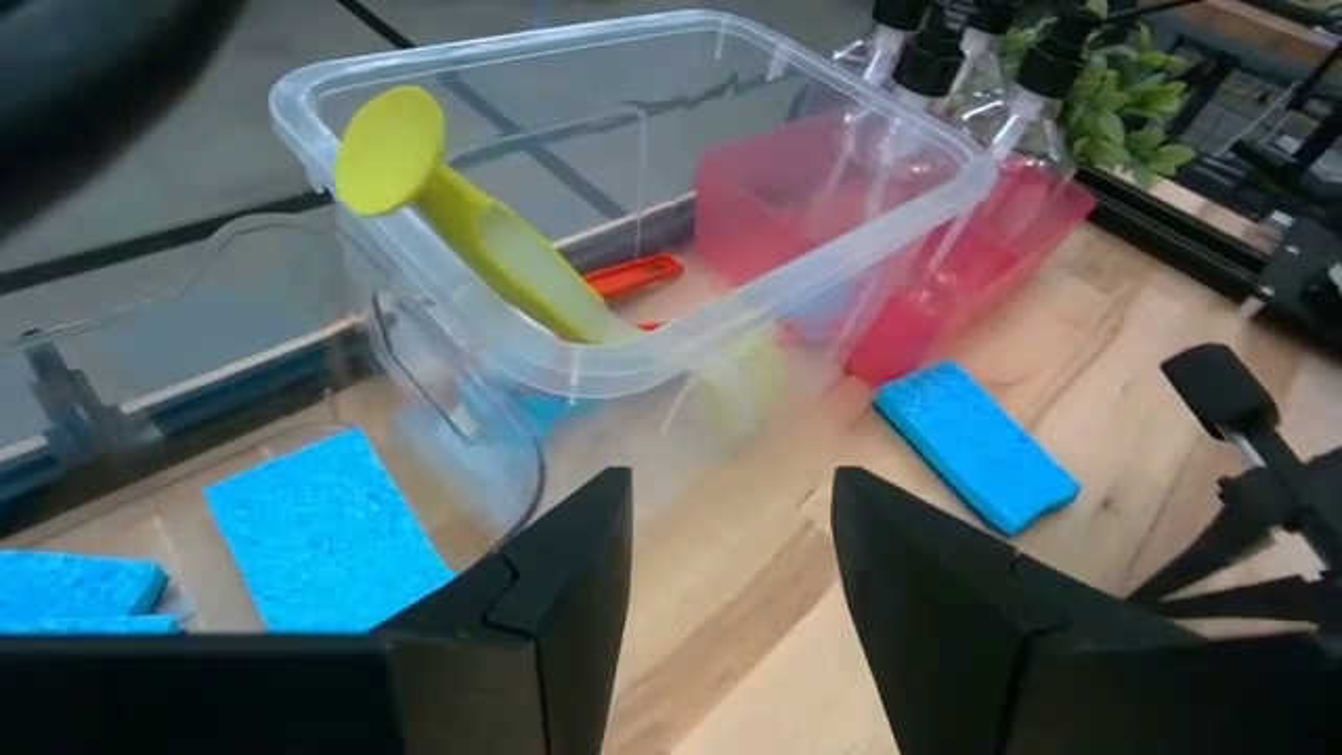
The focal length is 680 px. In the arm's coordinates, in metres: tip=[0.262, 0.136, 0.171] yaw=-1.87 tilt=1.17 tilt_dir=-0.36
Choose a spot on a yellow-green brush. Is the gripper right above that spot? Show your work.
Yellow-green brush: at (472, 221)
Where the gripper would land: below the picture
Gap right in the picture ~ -0.059 m
Gap up in the picture ~ 0.078 m
Picture right, in the arm's axes = (cos(yaw), sin(yaw)) = (cos(-1.87), sin(-1.87)) = (-0.295, -0.956)
Picture up, in the arm's axes = (-sin(yaw), cos(yaw)) = (0.956, -0.295)
Move = gap right * picture right + gap up * picture up = -0.059 * (-0.295, -0.956) + 0.078 * (0.956, -0.295) = (0.092, 0.033) m
New position = tip + move = (0.262, 0.136) + (0.092, 0.033) = (0.354, 0.169) m
Length of the move = sqrt(0.092**2 + 0.033**2) = 0.098 m
Lined up (within 0.02 m)? 0.098 >= 0.02, so no
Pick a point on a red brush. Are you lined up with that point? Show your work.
Red brush: at (628, 273)
Where the gripper would land: below the picture
Gap right in the picture ~ -0.017 m
Gap up in the picture ~ 0.286 m
Picture right, in the arm's axes = (cos(yaw), sin(yaw)) = (cos(-1.87), sin(-1.87)) = (-0.295, -0.956)
Picture up, in the arm's axes = (-sin(yaw), cos(yaw)) = (0.956, -0.295)
Move = gap right * picture right + gap up * picture up = -0.017 * (-0.295, -0.956) + 0.286 * (0.956, -0.295) = (0.278, -0.068) m
New position = tip + move = (0.262, 0.136) + (0.278, -0.068) = (0.540, 0.068) m
Length of the move = sqrt(0.278**2 + (-0.068)**2) = 0.286 m
Lined up (within 0.02 m)? 0.286 >= 0.02, so no
